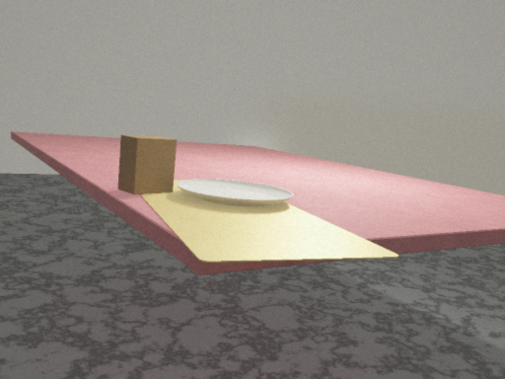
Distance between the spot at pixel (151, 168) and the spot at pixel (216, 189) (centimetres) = 15.0 centimetres
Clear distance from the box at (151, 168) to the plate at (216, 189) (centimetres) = 0.8 centimetres
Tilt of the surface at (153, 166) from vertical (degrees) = 0°
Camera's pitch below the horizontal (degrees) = 9°
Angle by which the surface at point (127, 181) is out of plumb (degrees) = 0°
